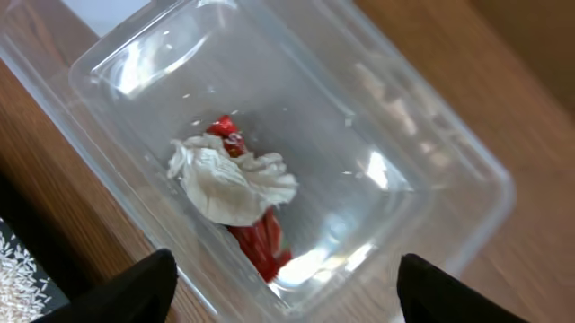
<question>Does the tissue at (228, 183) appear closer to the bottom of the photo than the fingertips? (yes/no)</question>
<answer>No</answer>
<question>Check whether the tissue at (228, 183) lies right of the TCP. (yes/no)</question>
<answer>No</answer>
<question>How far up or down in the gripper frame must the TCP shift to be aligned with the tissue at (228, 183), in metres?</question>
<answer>Down by 0.038 metres</answer>
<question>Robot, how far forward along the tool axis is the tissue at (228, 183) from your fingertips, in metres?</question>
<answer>Around 0.118 metres</answer>
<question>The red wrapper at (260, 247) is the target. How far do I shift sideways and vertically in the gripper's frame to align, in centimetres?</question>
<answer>Left by 2.2 centimetres, down by 9.1 centimetres</answer>
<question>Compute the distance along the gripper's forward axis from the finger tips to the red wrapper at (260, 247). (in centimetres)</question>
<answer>Around 10.9 centimetres</answer>
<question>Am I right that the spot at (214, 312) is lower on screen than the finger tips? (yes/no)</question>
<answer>Yes</answer>
